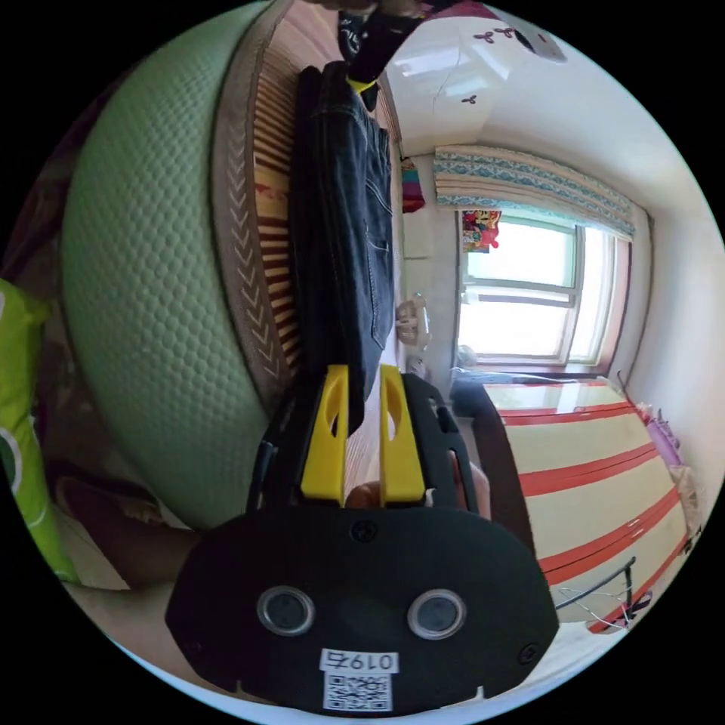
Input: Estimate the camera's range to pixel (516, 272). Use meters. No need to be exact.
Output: 2.3 m
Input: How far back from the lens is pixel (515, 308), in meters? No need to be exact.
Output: 2.5 m
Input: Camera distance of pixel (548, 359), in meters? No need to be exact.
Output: 2.7 m
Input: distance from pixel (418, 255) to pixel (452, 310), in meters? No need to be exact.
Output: 0.8 m
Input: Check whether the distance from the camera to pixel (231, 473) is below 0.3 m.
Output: yes
